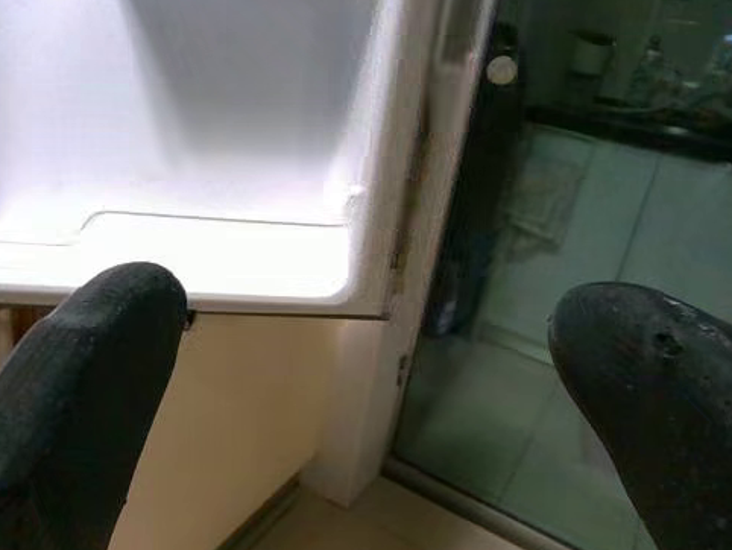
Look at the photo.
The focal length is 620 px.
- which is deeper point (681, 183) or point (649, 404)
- Point (681, 183)
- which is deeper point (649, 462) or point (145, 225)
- Point (145, 225)
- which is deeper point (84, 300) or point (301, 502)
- Point (301, 502)
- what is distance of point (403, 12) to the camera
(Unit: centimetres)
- 39.1cm
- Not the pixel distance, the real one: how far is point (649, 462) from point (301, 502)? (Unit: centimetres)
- 113.3cm
